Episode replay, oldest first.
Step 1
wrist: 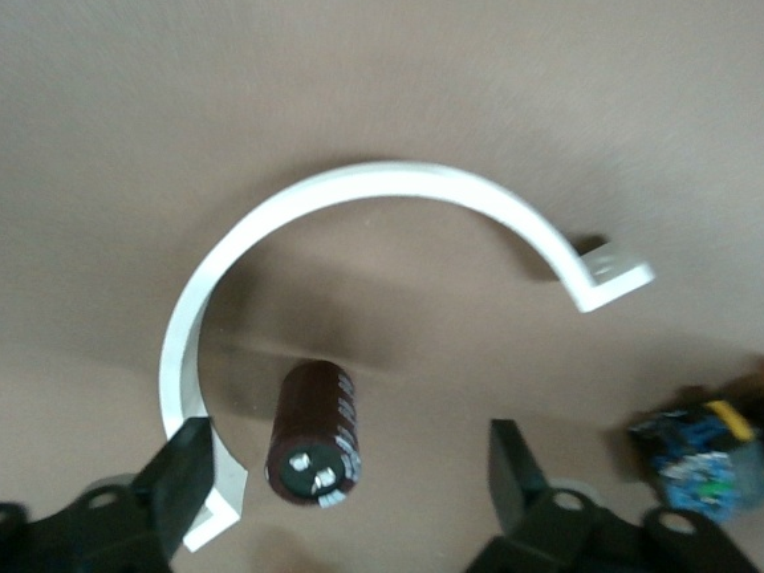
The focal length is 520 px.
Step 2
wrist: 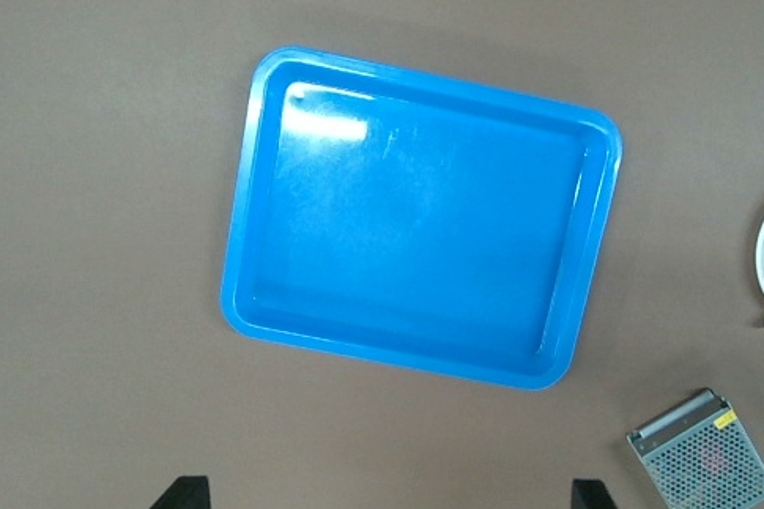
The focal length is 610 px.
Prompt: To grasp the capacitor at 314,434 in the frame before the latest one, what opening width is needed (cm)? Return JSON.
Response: {"result_cm": 2.7}

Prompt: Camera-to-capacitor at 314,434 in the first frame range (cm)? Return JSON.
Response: {"result_cm": 15.4}

